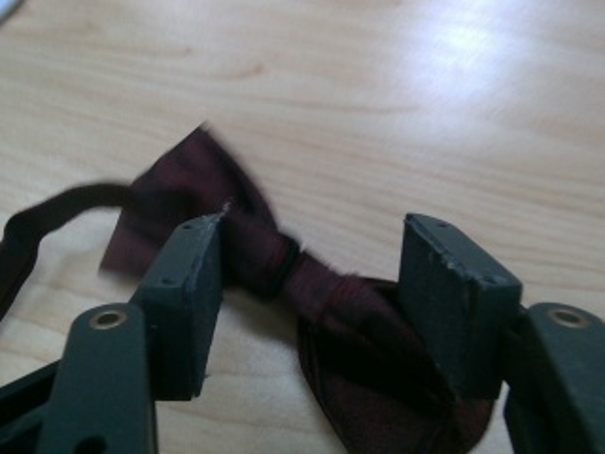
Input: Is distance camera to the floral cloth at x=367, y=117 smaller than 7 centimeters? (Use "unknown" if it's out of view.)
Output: unknown
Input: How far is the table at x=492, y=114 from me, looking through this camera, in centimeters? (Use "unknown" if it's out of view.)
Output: The depth is 16.4 centimeters.
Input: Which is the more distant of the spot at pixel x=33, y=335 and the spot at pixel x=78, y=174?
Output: The spot at pixel x=78, y=174, it's more distant.
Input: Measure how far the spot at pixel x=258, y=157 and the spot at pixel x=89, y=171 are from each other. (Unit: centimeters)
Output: They're about 6.2 centimeters apart.
